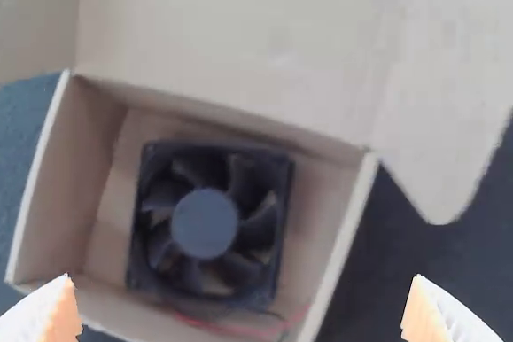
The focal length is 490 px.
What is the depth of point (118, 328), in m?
0.255
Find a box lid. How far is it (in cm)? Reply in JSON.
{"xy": [400, 75], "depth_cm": 19.3}
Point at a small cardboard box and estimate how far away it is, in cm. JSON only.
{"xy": [352, 80], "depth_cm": 20.5}
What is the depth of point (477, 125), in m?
0.138
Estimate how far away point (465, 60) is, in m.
0.145
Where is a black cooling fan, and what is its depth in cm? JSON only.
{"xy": [208, 221], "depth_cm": 29.4}
